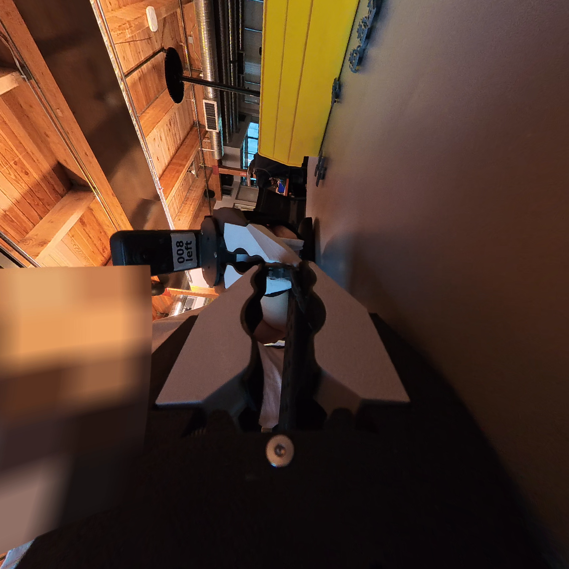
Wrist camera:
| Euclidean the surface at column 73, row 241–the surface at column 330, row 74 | 4143mm |
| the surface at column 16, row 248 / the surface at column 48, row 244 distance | 498mm |
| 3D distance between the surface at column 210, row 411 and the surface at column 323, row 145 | 412mm |
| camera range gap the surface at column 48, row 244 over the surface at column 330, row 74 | 2269mm |
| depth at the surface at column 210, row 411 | 63mm |
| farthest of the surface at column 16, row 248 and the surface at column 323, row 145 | the surface at column 16, row 248 |
